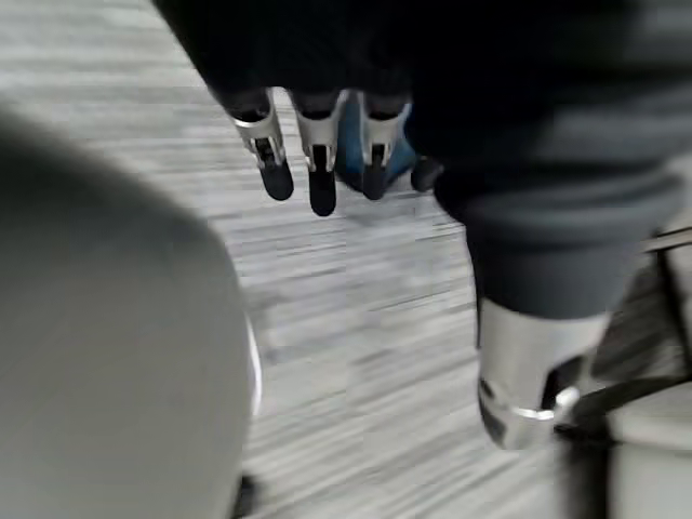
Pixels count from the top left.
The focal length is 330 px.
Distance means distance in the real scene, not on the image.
the spot at column 510, row 341 ↔ the spot at column 636, row 230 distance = 2.9 cm
the spot at column 69, row 331 ↔ the spot at column 145, row 277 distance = 4.0 cm
the spot at column 532, row 439 ↔ the spot at column 178, row 294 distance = 15.8 cm
farther from lens, the spot at column 178, row 294 or the spot at column 69, row 331 = The spot at column 178, row 294
the spot at column 145, row 277 camera range = 14.8 cm
farther-by the spot at column 510, row 341 vs the spot at column 636, row 230 = 2.1 cm
